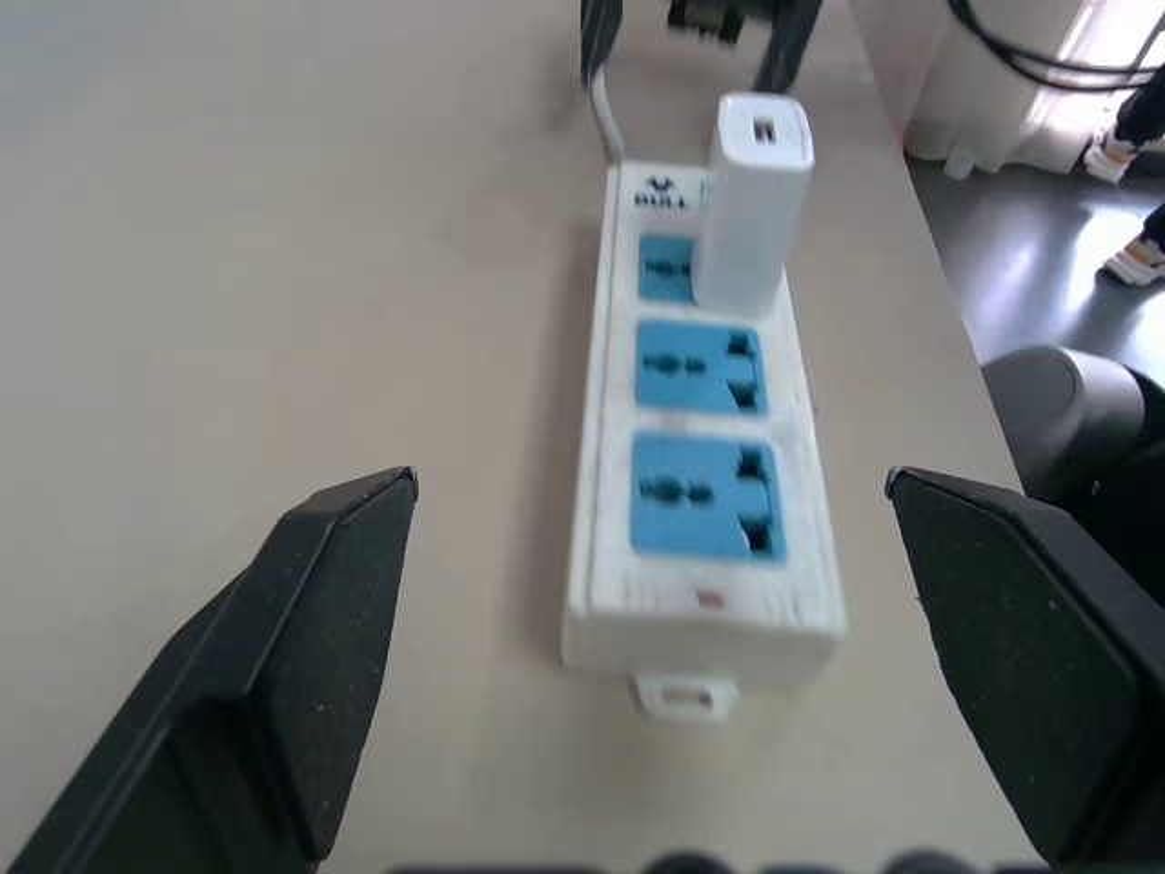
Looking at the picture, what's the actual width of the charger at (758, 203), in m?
0.022 metres
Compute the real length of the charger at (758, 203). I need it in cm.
5.5 centimetres
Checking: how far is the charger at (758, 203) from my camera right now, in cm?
16.7 centimetres
